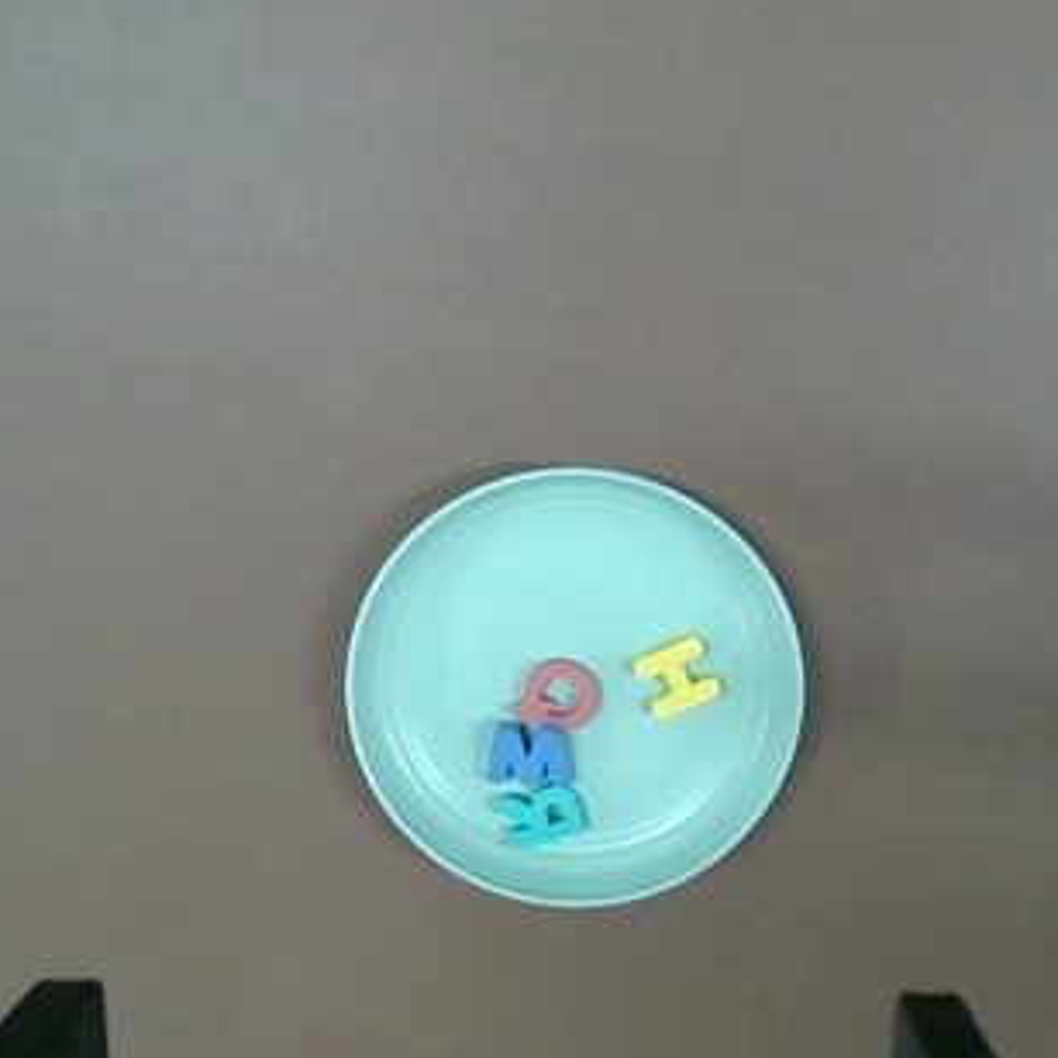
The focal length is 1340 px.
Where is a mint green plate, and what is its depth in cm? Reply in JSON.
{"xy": [587, 566], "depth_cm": 59.3}
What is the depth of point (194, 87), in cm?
55.4
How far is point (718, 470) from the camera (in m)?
0.589
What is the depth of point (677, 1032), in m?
0.645
